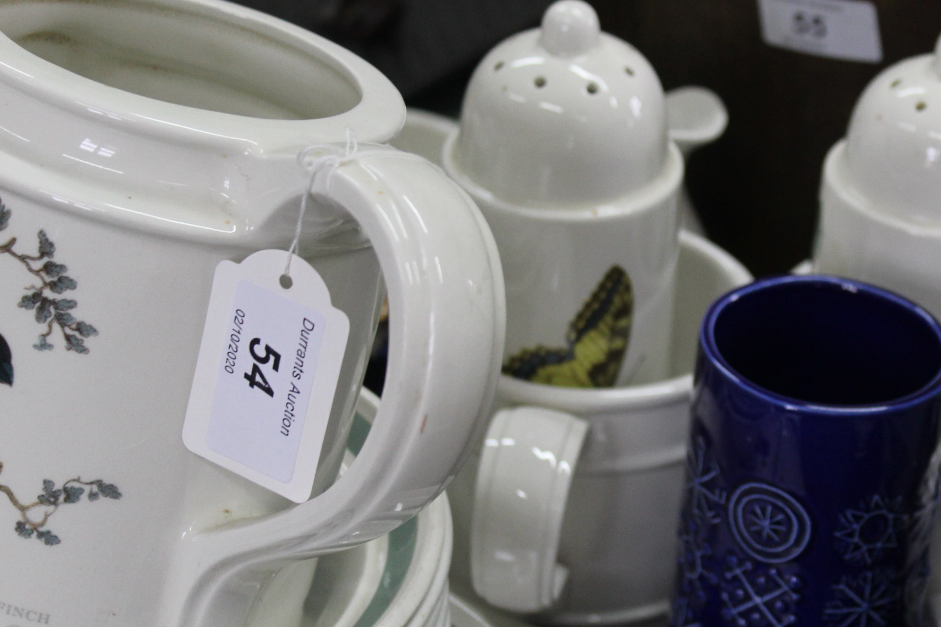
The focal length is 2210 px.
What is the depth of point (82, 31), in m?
0.48
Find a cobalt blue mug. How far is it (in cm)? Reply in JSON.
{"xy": [805, 534], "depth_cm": 55.6}
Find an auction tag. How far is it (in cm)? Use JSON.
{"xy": [265, 372], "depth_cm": 44.8}
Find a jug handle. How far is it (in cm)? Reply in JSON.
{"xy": [413, 396], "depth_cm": 42.7}
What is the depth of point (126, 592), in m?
0.47
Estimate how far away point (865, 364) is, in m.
0.61
